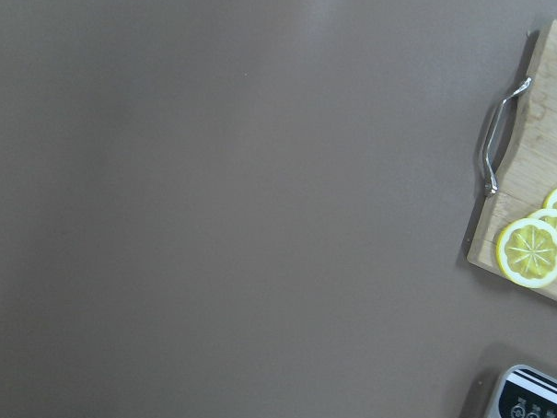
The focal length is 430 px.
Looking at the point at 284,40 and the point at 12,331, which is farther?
the point at 284,40

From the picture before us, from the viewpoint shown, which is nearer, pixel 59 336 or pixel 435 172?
pixel 59 336

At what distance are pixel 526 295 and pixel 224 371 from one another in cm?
26.9

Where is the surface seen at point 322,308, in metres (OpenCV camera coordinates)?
(0.036, 0.081, 0.346)

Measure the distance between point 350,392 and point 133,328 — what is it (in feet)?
0.584

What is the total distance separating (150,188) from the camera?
334 mm

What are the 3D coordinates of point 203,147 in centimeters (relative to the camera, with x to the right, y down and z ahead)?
(-6.1, -4.9, 34.4)

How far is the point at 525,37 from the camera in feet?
1.323

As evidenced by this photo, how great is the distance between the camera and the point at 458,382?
0.358 m

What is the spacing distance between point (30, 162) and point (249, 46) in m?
0.195

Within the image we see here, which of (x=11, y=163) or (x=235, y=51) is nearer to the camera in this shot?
(x=11, y=163)

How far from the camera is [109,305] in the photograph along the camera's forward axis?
321 millimetres

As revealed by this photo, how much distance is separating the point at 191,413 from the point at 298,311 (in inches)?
4.37

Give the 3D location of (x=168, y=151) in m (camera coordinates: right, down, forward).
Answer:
(-0.087, -0.046, 0.340)

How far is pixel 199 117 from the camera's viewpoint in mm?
346

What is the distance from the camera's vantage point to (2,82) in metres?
0.325

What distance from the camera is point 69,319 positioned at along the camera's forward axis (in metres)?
0.315

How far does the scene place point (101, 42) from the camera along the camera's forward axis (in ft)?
1.116

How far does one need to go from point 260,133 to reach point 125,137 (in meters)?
0.106

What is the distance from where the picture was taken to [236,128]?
350 mm

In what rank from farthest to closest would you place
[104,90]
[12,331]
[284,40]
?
1. [284,40]
2. [104,90]
3. [12,331]

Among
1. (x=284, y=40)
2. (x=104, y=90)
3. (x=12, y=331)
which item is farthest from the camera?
(x=284, y=40)
